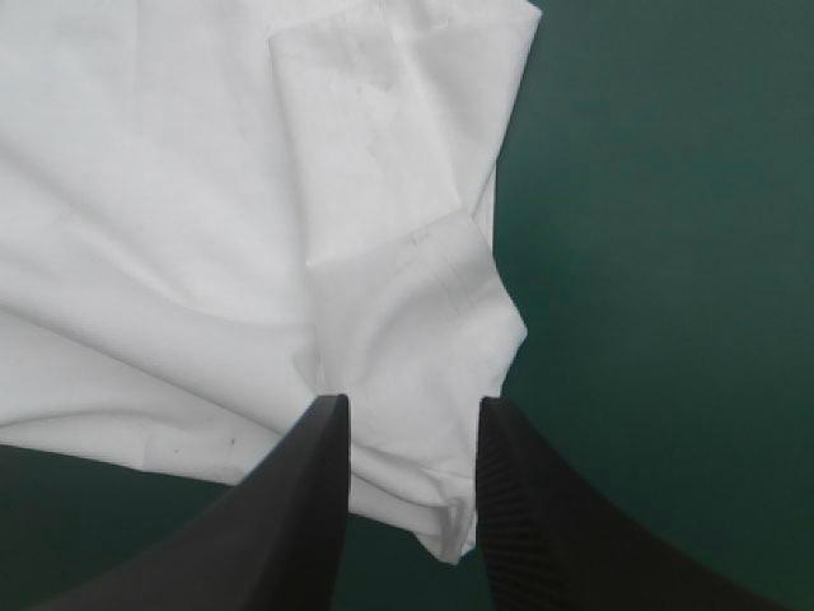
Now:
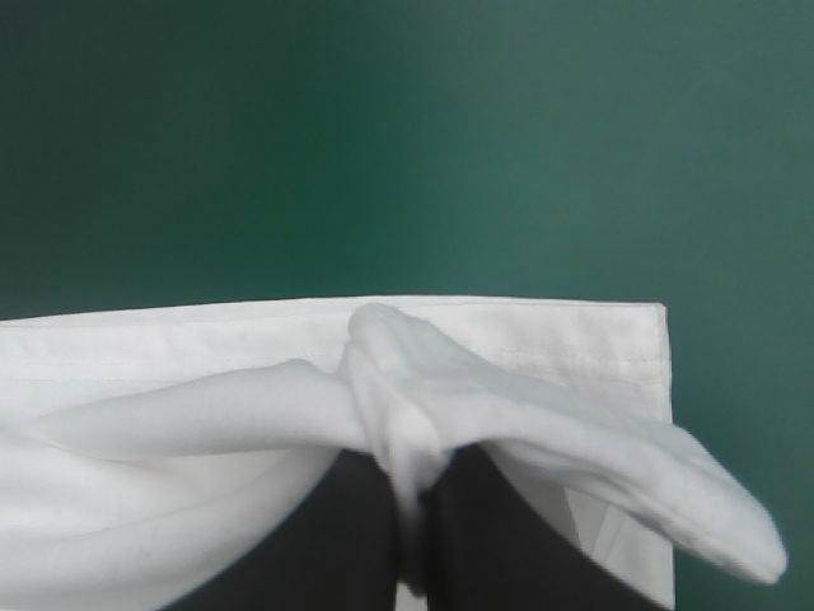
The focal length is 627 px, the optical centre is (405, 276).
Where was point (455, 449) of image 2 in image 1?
on the gripper
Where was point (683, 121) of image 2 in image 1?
out of view
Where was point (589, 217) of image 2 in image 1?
out of view
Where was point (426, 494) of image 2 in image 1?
on the gripper
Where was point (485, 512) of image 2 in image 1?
on the gripper
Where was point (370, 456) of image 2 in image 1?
on the gripper
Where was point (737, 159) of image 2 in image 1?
out of view
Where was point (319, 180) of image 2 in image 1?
out of view
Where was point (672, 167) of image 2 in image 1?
out of view
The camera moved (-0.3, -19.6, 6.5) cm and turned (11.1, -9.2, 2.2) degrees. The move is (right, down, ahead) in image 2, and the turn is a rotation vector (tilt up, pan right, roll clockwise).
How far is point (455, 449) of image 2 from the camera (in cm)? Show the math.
Match in image 1: it moves with the camera, so can't triangulate
Depth: about 9.6 cm
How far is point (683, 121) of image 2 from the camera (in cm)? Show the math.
Match in image 1: out of view, so can't triangulate
Depth: about 19.4 cm
